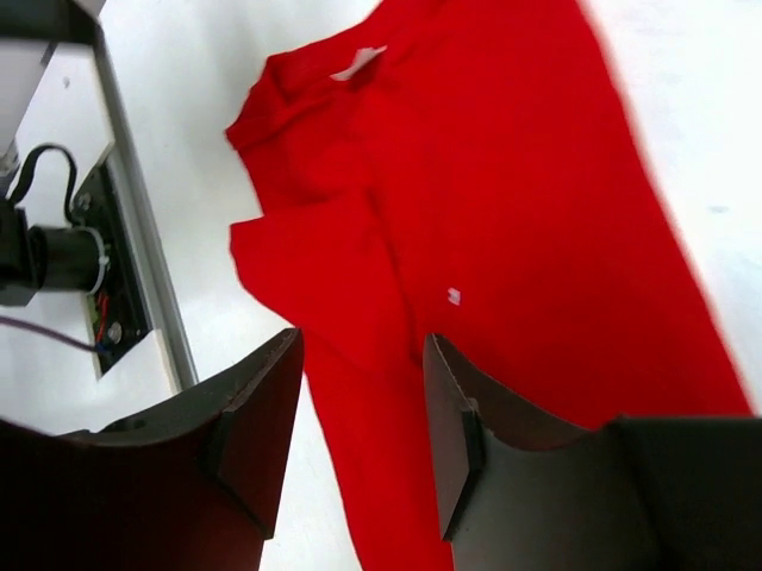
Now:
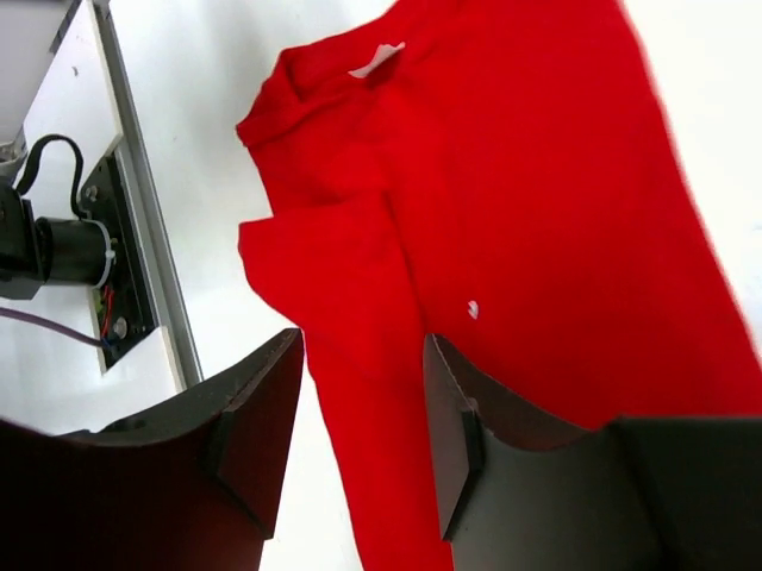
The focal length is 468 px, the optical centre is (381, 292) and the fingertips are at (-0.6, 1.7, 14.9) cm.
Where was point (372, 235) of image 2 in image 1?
[358, 230]
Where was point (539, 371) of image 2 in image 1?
[519, 354]
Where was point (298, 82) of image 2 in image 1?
[284, 86]
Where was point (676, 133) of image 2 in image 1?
[638, 123]
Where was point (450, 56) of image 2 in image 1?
[427, 57]
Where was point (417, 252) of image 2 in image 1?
[401, 245]
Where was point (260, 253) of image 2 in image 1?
[251, 253]
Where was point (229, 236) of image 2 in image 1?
[220, 238]
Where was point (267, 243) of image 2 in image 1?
[258, 242]
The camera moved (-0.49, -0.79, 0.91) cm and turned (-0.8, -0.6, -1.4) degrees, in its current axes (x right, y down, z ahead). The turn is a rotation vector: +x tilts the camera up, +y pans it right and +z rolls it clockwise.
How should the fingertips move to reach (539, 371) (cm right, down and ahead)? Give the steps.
Same point in image 1: (519, 354)
Lens distortion: small
Without the rotation = (519, 354) rotated by (0.8, 0.6, 1.4) degrees = (523, 351)
Parallax in y = 351 - 371 = -20 px
Pixels from centre = 351 - 292 = 59 px
Depth = (focal length * move down - pixels from centre * move ahead) / parallax = (468 * (-0.79) - 59 * 0.91) / (-20) = (-369.72 - 53.69) / (-20) = -423.41 / (-20) = 21.2 cm
Right of the camera = (x - centre x) * depth / focal length = (539 - 381) * 21.2 / 468 = 7.2 cm
Down from the camera = (y - centre y) * depth / focal length = (371 - 292) * 21.2 / 468 = 3.6 cm
From the fingertips = (right, down, depth) - fingertips = (7.2, 3.6, 21.2) - (-0.6, 1.7, 14.9) = (7.8, 1.9, 6.3) cm
Between the fingers? no
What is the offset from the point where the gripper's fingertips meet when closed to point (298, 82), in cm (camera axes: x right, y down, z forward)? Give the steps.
Same point in image 1: (284, 86)
Lens distortion: small
Without the rotation = (284, 86) rotated by (0.8, 0.6, 1.4) degrees = (294, 76)
Parallax in y = 76 - 82 = -6 px, too small to triangulate
Estimated depth ≈ 30.2 cm
Right of the camera ≈ -5.4 cm
Down from the camera ≈ -13.7 cm
From the fingertips = (right, down, depth) - fingertips = (-5.4, -13.7, 30.2) - (-0.6, 1.7, 14.9) = (-4.8, -15.4, 15.3) cm
Between the fingers? no
